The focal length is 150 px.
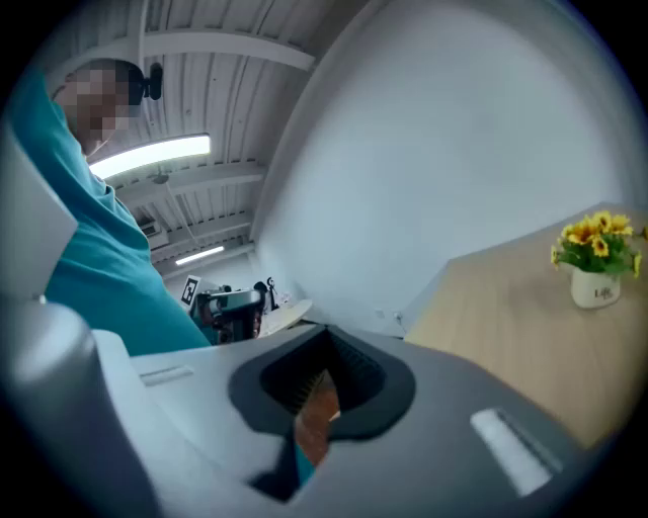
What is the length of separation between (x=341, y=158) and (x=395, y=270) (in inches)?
39.08

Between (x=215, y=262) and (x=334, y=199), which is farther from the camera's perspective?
(x=215, y=262)

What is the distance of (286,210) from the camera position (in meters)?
2.006

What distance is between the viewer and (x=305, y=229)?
5.931 feet

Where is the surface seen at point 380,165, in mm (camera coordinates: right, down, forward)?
(359, -606, 926)

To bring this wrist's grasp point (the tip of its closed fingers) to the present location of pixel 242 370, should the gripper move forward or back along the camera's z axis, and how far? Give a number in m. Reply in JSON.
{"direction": "back", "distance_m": 0.057}

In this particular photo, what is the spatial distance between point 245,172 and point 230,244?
8.328 ft

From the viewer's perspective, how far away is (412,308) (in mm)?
1093

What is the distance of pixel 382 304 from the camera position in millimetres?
1319

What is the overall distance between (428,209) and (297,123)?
5.034 feet

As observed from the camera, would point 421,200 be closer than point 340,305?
Yes

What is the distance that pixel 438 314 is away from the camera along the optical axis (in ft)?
1.352

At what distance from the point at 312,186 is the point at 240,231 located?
3172mm

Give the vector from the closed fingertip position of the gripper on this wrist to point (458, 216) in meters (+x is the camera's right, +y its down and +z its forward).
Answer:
(0.739, -0.267, 0.583)

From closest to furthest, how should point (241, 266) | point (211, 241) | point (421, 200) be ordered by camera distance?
point (421, 200)
point (211, 241)
point (241, 266)

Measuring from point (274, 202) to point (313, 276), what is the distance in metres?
1.240

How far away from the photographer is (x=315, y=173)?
54.44 inches

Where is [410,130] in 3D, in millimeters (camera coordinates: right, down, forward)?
(496, -743, 695)

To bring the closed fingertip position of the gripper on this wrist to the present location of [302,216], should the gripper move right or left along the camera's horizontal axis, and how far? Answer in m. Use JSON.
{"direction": "left", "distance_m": 0.290}

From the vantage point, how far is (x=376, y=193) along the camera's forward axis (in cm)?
102.9

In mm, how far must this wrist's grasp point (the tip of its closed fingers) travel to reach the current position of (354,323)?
1815

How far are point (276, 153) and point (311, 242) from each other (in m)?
1.184

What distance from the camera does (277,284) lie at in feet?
10.752

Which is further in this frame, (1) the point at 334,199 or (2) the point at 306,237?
(2) the point at 306,237

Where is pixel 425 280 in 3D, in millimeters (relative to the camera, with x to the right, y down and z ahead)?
(687, 186, 954)

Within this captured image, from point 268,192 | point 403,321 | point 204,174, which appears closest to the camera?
point 403,321

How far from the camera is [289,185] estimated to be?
176.0 centimetres
